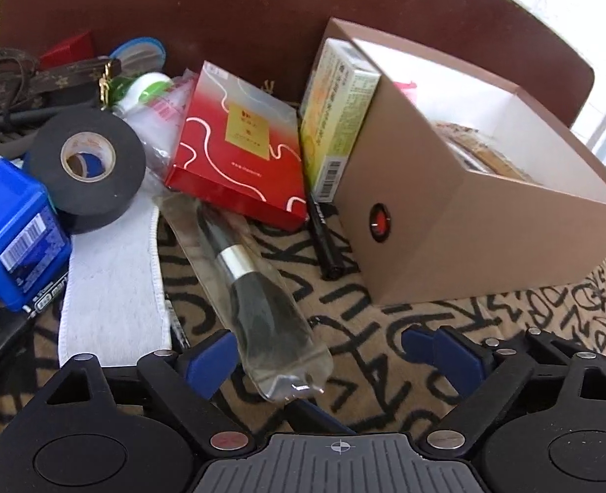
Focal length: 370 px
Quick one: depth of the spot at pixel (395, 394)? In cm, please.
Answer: 19.4 centimetres
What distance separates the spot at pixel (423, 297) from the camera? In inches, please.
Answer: 9.8 inches
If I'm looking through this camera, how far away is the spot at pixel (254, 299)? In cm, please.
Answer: 19.2 centimetres
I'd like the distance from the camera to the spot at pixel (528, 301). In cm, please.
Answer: 29.1 centimetres
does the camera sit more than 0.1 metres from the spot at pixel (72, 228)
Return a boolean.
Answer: true
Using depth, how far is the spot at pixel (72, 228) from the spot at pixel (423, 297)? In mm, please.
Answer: 235 millimetres
